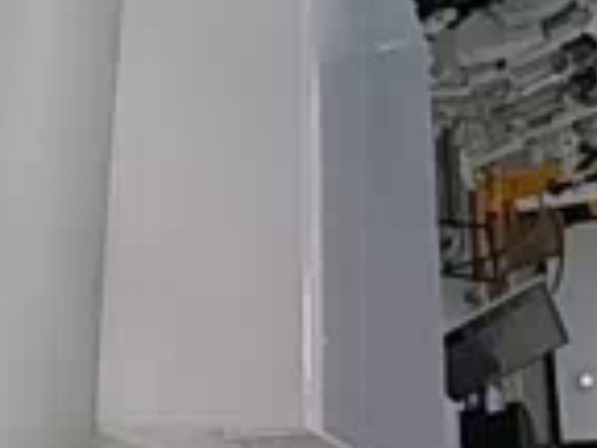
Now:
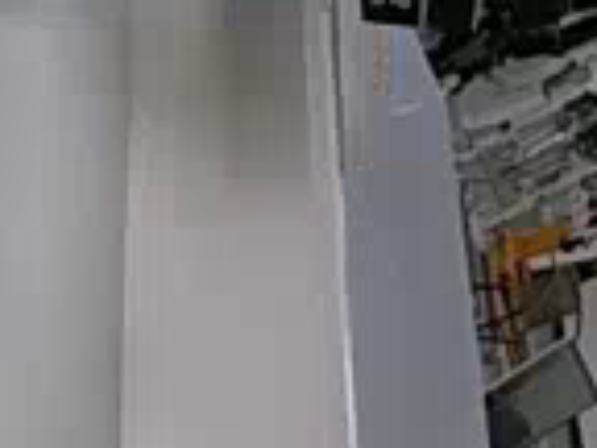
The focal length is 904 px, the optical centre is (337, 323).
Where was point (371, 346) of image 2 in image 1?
[341, 273]
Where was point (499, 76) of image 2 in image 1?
[497, 13]
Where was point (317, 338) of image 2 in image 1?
[281, 258]
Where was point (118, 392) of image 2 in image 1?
[99, 298]
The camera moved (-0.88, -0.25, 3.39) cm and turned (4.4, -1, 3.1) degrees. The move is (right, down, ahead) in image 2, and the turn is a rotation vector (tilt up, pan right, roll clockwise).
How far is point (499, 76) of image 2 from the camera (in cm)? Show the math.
Same point in image 1: (497, 13)
Lens distortion: small
Corrected for the turn = (497, 13) rotated by (-4.4, 1, -3.1) degrees = (495, 80)
Shift in x = 495 - 499 = -4 px, too small to triangulate
Estimated depth ~ 371.9 cm
